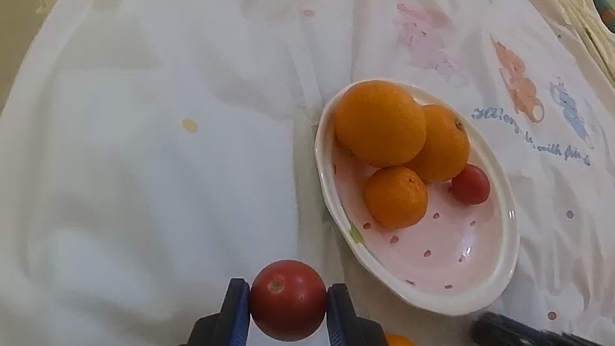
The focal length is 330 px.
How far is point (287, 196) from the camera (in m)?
0.203
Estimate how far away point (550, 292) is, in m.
0.259
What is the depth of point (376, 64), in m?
0.281
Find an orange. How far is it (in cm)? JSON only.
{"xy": [379, 123], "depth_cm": 19.2}
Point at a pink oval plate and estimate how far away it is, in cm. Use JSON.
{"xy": [452, 262], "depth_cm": 23.6}
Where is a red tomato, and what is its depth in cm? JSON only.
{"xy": [289, 294], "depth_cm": 11.0}
